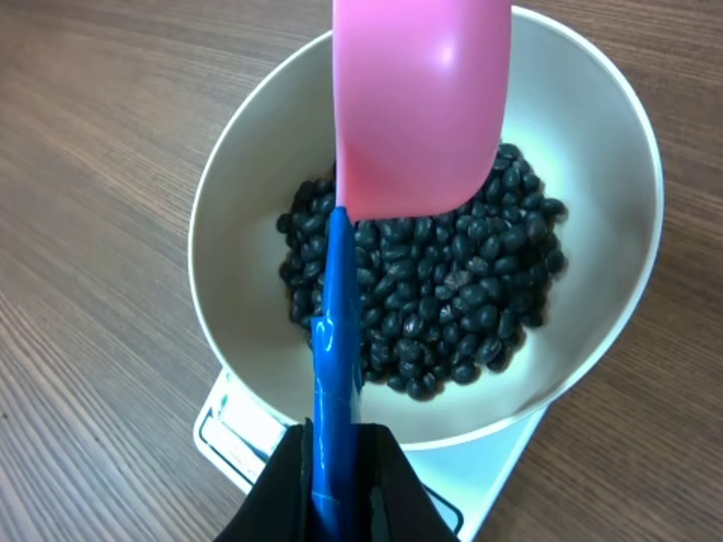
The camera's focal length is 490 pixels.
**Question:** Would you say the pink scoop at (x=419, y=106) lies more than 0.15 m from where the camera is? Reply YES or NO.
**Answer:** NO.

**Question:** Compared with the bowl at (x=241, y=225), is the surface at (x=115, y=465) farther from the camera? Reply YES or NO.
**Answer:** YES.

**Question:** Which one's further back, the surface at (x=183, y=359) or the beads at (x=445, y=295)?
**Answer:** The surface at (x=183, y=359).

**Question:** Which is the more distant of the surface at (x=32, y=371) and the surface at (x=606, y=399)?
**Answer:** The surface at (x=32, y=371).

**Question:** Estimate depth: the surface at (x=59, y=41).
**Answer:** 0.46 m.

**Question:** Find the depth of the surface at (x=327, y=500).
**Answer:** 0.07 m.

